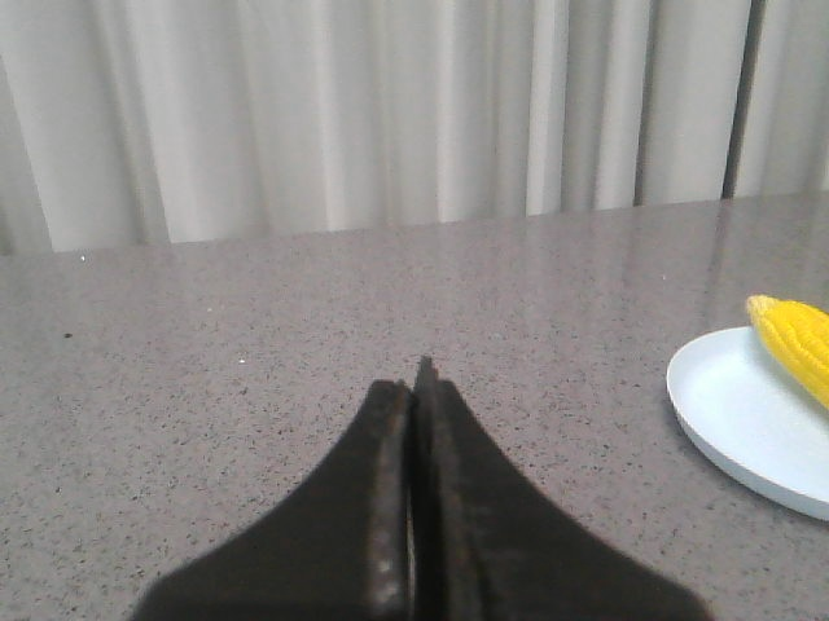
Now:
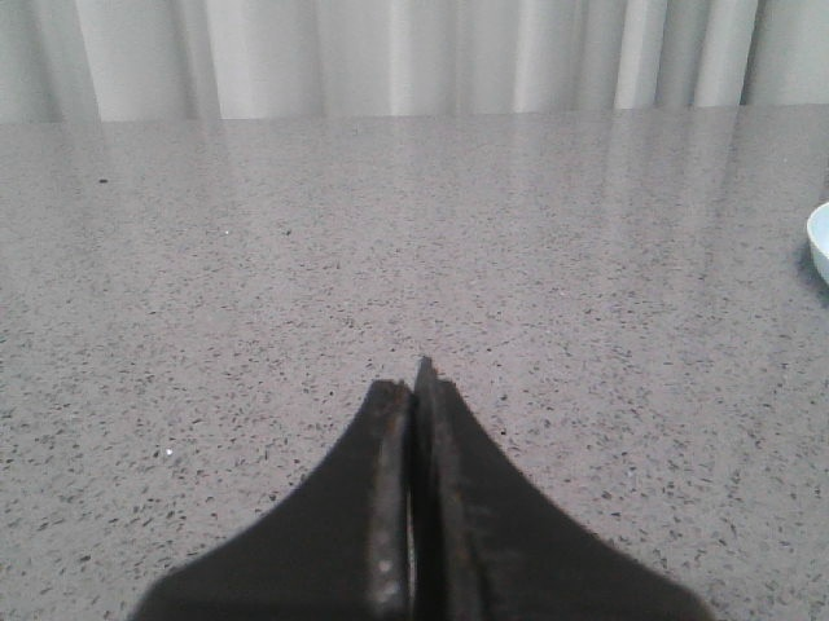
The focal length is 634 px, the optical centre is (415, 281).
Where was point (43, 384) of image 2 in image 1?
[47, 581]
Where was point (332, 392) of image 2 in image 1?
hidden
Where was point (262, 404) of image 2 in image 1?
hidden
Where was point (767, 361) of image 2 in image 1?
[629, 509]
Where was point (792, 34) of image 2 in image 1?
[672, 145]
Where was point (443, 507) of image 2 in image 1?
on the gripper
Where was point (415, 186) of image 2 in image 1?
[352, 323]
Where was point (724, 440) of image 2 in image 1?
hidden
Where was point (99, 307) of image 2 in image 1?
[82, 490]
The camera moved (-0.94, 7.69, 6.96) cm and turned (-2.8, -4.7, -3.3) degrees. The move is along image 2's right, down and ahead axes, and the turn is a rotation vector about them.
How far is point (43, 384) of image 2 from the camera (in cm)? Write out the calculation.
In image 1: (47, 581)
Lens distortion: small
Without the rotation = (47, 581) rotated by (2.8, 4.7, 3.3) degrees = (106, 513)
Parallax in y = 513 − 384 = 129 px
Pixels from centre = 513 − 281 = 232 px
Depth = (focal length × move down − pixels from centre × move ahead) / parallax = (634 × 7.69 − 232 × 6.96) / 129 = (4875.46 − 1614.72) / 129 = 3260.74 / 129 = 25.3 cm
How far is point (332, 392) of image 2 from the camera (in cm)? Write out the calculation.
In image 1: hidden, so can't triangulate
Depth by eye ≈ 24.3 cm
